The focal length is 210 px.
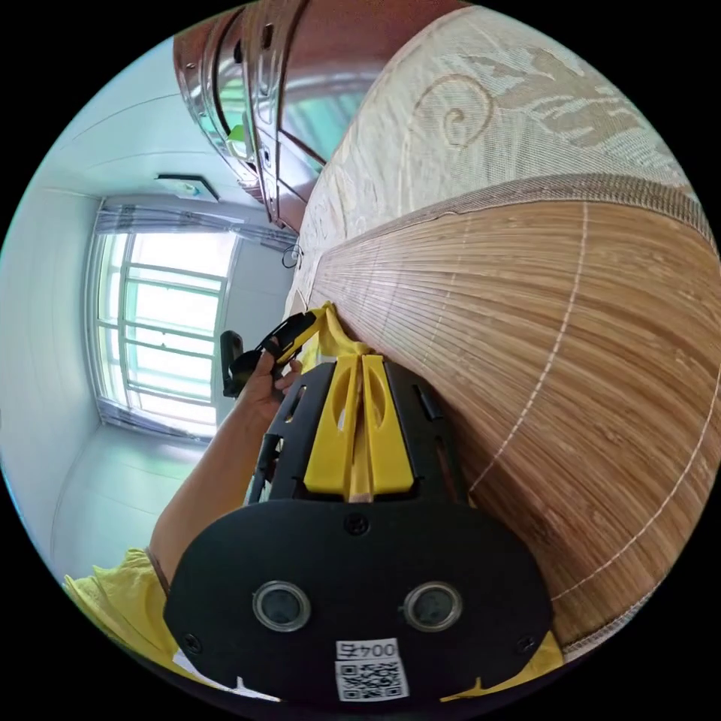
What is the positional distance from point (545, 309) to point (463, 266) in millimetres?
69

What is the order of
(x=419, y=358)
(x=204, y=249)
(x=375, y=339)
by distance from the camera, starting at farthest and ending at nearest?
1. (x=204, y=249)
2. (x=375, y=339)
3. (x=419, y=358)

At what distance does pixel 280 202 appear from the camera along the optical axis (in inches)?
37.69

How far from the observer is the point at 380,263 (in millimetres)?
254

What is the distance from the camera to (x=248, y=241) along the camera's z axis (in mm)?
1978

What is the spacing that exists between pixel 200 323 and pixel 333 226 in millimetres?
2630

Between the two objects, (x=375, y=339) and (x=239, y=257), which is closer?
(x=375, y=339)

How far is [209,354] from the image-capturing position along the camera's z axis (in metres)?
2.378

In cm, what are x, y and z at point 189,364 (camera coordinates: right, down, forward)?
(-240.5, -1.6, 236.6)

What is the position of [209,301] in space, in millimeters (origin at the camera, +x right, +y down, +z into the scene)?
(-1904, -798, 2154)

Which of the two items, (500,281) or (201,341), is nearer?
(500,281)

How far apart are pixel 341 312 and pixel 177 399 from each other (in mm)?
3484

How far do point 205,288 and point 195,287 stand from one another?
13.9cm

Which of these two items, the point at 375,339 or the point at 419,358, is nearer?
the point at 419,358

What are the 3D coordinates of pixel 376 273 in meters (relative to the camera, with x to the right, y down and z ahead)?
(0.019, -0.120, 0.261)

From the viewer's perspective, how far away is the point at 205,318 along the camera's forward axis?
2.218 metres

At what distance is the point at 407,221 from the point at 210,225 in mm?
2649

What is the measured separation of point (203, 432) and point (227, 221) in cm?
299.6

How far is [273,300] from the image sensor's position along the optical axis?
234.1 centimetres

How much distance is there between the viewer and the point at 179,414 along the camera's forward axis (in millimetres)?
2559

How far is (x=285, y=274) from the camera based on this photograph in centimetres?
227.4

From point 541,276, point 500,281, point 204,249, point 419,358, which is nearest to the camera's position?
point 541,276

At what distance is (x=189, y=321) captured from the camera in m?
2.150
